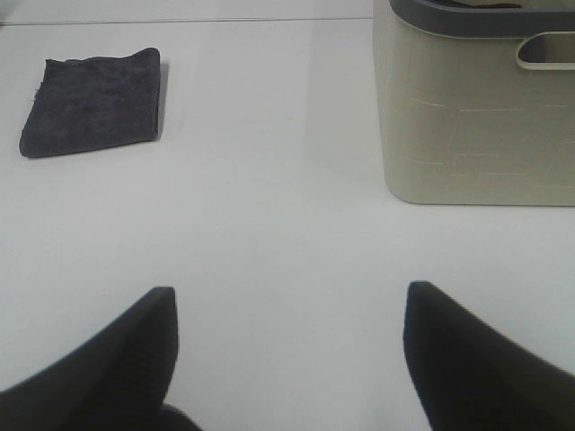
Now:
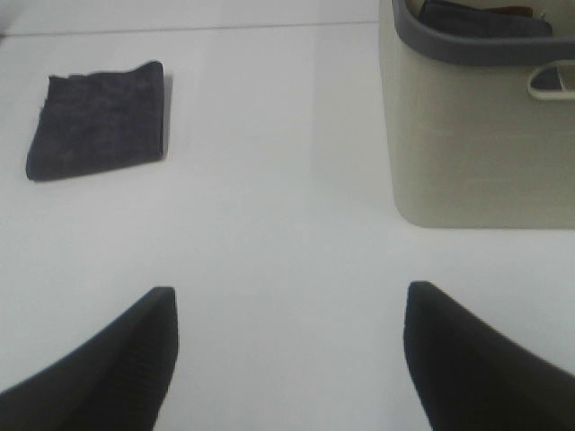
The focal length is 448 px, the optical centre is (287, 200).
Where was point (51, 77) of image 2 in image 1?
[48, 62]
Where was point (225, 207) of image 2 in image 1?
[218, 187]
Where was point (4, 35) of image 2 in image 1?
[4, 24]
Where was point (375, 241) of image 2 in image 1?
[366, 219]
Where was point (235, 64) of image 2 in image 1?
[231, 53]
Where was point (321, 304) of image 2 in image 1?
[312, 278]
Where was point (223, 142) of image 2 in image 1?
[218, 126]
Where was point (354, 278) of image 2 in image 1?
[345, 254]
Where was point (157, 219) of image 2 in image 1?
[151, 196]
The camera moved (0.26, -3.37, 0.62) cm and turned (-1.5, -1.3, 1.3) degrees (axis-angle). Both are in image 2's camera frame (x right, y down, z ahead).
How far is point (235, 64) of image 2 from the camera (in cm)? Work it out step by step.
In image 1: (231, 53)
Lens distortion: small
Corrected for the turn = (231, 53) rotated by (1.5, 1.3, -1.3) degrees = (237, 42)
Disparity in y = 42 - 64 = -22 px
Pixels from centre = 42 - 200 = -158 px
Depth = (focal length × move down - pixels from centre × move ahead) / disparity = (448 × (-3.37) - (-158) × 0.62) / (-22) = (-1509.76 - (-97.96)) / (-22) = -1411.8 / (-22) = 64.2 cm
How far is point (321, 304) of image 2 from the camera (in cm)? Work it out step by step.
In image 1: (312, 278)
Lens distortion: small
Corrected for the turn = (312, 278) rotated by (1.5, 1.3, -1.3) degrees = (324, 265)
Disparity in y = 265 - 304 = -39 px
Pixels from centre = 265 - 200 = 65 px
Depth = (focal length × move down - pixels from centre × move ahead) / disparity = (448 × (-3.37) - 65 × 0.62) / (-39) = (-1509.76 - 40.3) / (-39) = -1550.06 / (-39) = 39.7 cm
